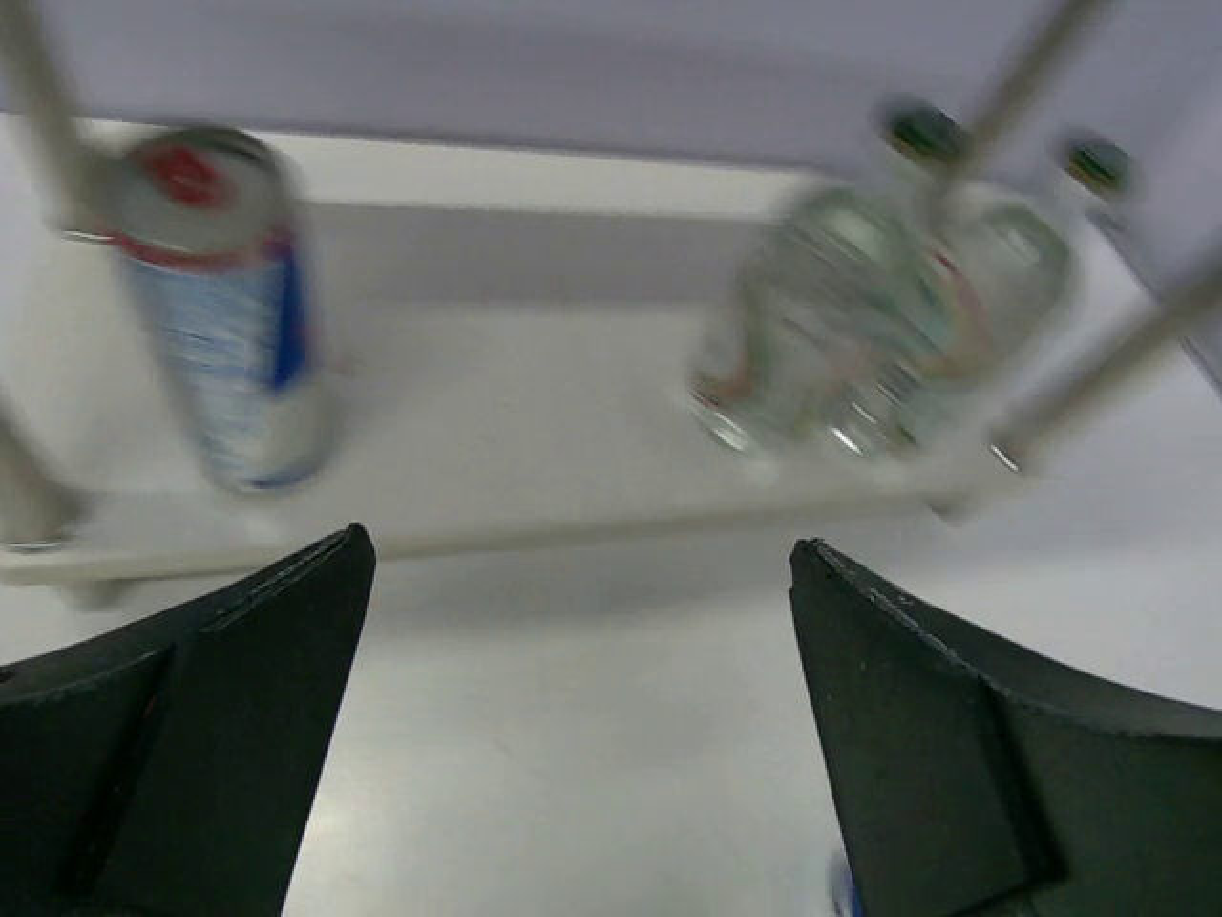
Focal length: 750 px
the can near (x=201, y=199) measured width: 46 millimeters.
